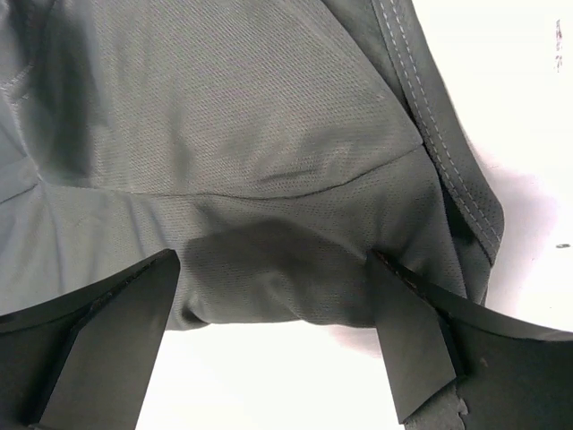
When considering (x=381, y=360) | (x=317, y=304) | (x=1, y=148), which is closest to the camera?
(x=317, y=304)

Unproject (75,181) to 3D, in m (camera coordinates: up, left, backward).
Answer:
(0.020, 0.108, -0.177)

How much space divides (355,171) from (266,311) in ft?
0.26

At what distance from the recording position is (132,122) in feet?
0.51

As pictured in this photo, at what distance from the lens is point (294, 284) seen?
0.15 metres

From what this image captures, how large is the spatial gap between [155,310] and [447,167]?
0.12 metres

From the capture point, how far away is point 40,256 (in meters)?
0.22

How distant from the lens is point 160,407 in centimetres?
25.3

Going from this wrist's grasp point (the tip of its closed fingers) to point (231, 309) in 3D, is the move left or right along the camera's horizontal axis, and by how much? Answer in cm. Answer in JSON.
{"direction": "left", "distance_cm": 2.0}

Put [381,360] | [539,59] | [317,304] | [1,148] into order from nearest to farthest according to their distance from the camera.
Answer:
[539,59] < [317,304] < [381,360] < [1,148]

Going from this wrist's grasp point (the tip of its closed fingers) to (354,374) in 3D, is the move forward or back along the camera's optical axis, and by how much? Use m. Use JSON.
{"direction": "forward", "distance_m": 0.032}

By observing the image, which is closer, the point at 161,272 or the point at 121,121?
the point at 161,272

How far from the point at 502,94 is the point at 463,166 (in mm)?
26

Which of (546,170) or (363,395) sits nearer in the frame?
(546,170)

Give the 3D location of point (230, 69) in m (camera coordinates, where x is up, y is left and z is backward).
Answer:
(0.056, 0.021, -0.130)

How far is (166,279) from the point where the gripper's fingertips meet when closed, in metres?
0.04

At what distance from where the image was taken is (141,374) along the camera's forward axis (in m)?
0.11

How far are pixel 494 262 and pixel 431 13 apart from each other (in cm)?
8.9

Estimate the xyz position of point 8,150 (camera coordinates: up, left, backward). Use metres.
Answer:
(0.039, 0.155, -0.193)

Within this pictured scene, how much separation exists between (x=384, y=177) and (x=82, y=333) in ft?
0.34

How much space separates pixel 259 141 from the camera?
0.13 m

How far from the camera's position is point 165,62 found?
0.14 metres

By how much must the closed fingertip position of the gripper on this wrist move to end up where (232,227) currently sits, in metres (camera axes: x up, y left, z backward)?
(0.014, 0.018, -0.007)

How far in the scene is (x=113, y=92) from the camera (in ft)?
0.51

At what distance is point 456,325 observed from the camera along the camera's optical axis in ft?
0.25

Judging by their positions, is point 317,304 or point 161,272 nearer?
point 161,272

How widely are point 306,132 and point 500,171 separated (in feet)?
0.23
